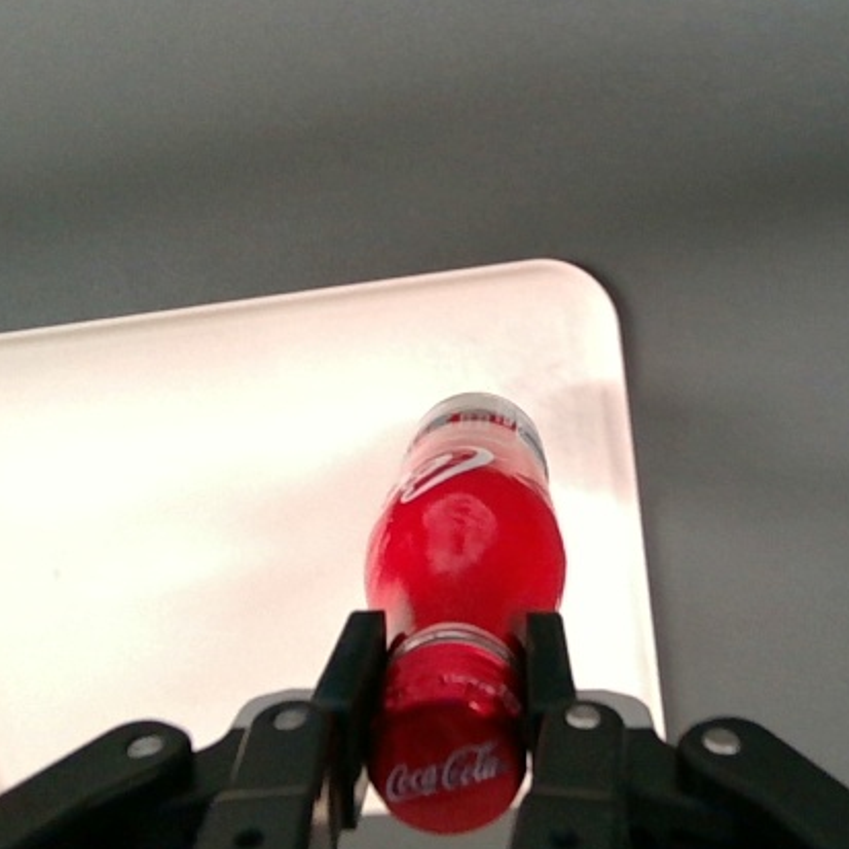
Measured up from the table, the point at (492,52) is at 0.0 cm.
